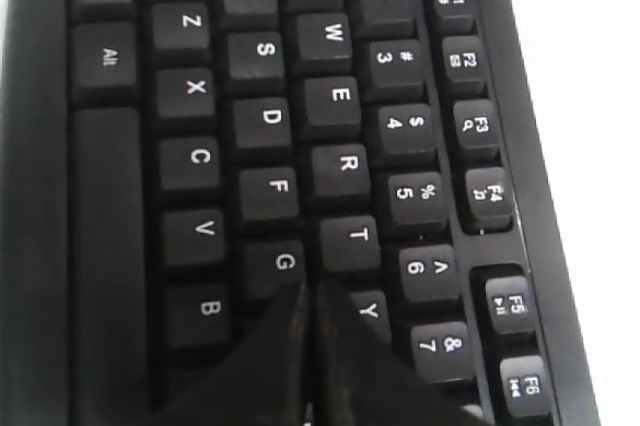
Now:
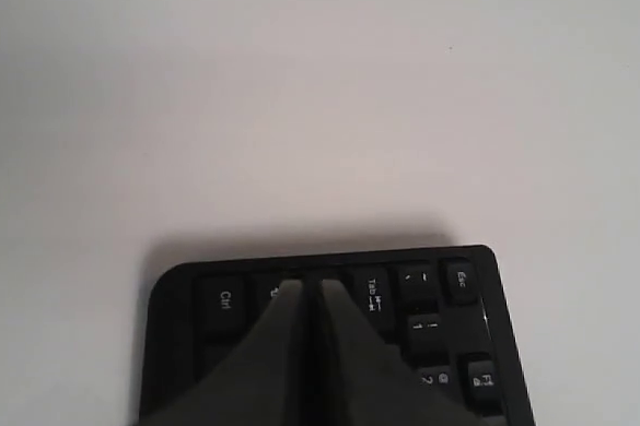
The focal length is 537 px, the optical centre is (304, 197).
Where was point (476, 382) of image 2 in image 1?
[443, 1]
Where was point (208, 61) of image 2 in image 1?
out of view
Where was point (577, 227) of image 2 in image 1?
out of view
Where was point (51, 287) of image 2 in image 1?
out of view
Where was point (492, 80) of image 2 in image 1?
out of view
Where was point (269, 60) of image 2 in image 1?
out of view
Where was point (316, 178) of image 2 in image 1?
out of view
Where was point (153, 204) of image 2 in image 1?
out of view
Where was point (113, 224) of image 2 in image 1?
out of view
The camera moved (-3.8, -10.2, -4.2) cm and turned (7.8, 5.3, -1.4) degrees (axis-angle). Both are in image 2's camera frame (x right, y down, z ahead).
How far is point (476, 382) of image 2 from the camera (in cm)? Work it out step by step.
Same point in image 1: (443, 1)
Lens distortion: small
Corrected for the turn = (443, 1) rotated by (-7.8, -5.3, 1.4) degrees = (390, 86)
Disparity in y = 86 - 382 = -296 px
Pixels from centre = 86 - 197 = -111 px
Depth = (focal length × move down - pixels from centre × move ahead) / disparity = (537 × (-10.2) - (-111) × (-4.2)) / (-296) = (-5477.4 - 466.2) / (-296) = -5943.6 / (-296) = 20.1 cm
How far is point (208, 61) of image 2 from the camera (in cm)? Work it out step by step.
Same point in image 1: out of view, so can't triangulate
Depth ≈ 25.2 cm
